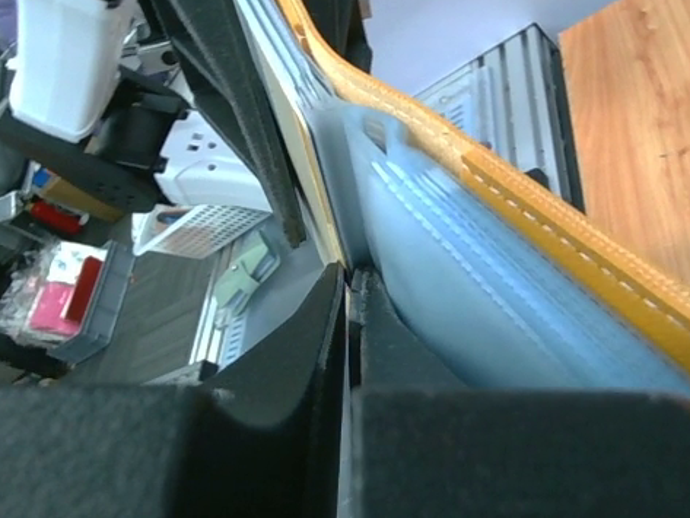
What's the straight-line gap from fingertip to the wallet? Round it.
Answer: 7 cm.
